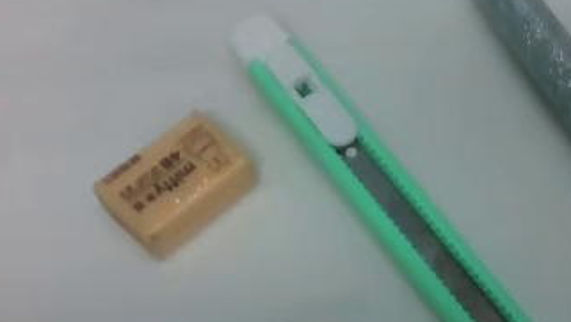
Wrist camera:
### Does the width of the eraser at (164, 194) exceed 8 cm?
No.

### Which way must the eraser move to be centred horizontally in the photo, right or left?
Right.

